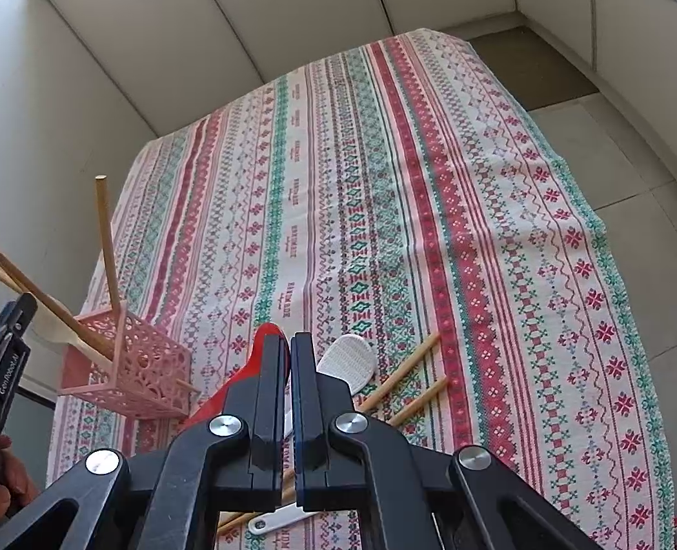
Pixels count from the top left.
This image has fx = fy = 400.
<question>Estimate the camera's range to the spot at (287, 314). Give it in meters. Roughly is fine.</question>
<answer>0.36 m.</answer>
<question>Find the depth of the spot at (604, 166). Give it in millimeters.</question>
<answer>671 mm.</answer>
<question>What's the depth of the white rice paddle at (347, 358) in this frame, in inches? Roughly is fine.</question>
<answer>12 in.</answer>
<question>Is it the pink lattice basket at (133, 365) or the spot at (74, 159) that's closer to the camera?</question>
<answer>The pink lattice basket at (133, 365).</answer>
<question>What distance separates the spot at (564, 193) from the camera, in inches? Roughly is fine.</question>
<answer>13 in.</answer>
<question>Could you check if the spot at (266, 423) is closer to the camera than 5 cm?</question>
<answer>No.</answer>
